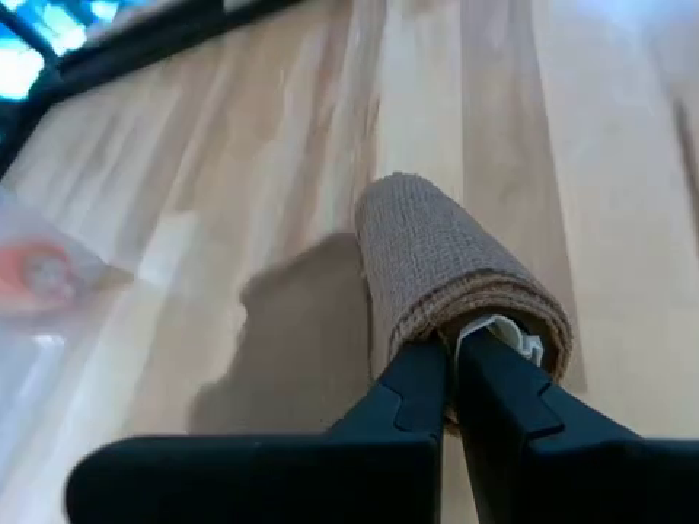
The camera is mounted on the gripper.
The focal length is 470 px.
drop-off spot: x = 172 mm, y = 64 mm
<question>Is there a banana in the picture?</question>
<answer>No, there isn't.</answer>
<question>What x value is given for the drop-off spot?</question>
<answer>The x value for the drop-off spot is 172 mm.</answer>
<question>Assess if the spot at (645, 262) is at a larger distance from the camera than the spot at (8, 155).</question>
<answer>No.</answer>
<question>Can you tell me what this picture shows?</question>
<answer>A black gripper is holding a brown roll of textured fabric, like a bandage, above a light wooden surface.</answer>
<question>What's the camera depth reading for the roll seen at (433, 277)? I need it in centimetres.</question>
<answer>10.4 cm.</answer>
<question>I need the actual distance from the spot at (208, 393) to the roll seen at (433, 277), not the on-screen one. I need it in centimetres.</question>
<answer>16.9 cm.</answer>
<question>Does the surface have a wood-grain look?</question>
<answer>Yes, it does.</answer>
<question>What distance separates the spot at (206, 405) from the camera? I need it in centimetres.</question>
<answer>23.2 cm.</answer>
